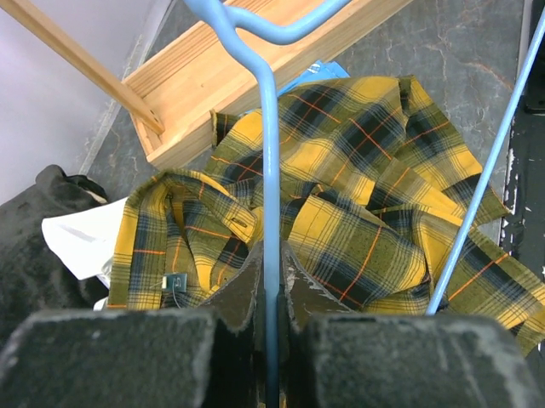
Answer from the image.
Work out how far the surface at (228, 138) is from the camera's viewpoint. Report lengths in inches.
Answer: 17 inches.
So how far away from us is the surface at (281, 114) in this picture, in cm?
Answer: 44 centimetres.
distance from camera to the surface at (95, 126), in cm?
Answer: 68 centimetres.
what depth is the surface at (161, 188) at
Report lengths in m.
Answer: 0.34 metres.
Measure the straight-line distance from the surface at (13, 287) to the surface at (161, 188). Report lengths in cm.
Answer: 22 centimetres.
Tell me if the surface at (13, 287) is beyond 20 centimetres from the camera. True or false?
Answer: True.
